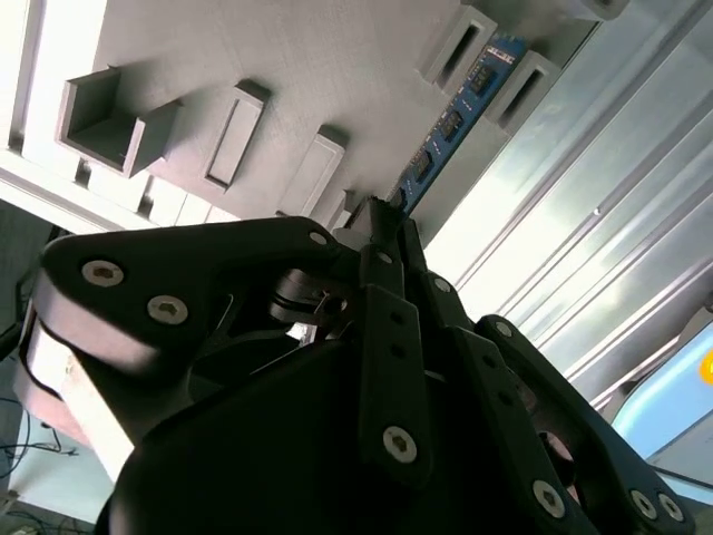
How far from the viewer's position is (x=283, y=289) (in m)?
0.111

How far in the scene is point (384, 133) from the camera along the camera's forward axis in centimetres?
23.8

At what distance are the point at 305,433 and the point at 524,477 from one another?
0.035m

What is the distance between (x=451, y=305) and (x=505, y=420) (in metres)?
0.046

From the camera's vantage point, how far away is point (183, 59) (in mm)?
223

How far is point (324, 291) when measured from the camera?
0.113m

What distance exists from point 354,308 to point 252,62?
0.173 m

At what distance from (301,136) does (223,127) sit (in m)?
0.041

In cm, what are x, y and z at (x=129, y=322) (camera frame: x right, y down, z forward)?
(-3.6, 0.9, 6.9)

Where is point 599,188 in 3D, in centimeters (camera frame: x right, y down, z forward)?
(14.1, -4.3, 25.3)

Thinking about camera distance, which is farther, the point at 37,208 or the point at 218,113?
the point at 37,208

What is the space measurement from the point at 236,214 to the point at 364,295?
188mm

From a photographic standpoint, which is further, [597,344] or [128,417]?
[597,344]

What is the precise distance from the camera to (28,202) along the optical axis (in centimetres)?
28.0

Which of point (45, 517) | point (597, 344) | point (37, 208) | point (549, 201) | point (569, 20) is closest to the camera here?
point (569, 20)

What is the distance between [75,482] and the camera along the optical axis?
5.667ft

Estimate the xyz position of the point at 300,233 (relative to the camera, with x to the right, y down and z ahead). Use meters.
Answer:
(-0.014, -0.008, 0.114)

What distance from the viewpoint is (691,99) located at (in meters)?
0.226

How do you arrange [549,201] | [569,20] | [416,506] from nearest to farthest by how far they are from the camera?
[416,506] → [569,20] → [549,201]

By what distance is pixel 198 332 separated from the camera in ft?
0.242

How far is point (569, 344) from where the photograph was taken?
31.4 centimetres

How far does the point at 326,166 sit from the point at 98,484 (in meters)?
2.025

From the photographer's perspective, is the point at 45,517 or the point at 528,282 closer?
the point at 528,282
